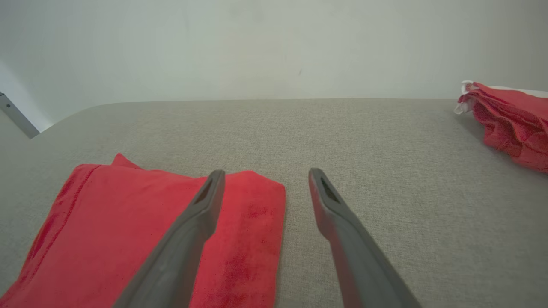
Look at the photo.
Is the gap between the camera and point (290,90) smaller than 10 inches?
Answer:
Nope
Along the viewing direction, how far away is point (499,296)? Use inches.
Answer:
The camera is 5.1 inches from point (499,296).
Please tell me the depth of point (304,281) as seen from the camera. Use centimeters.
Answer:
Roughly 15.0 centimeters from the viewpoint.
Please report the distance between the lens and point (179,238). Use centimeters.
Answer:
Roughly 7.0 centimeters.
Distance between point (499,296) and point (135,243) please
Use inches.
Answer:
Roughly 9.8 inches.
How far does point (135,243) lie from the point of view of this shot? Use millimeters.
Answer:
Maybe 150 millimeters.
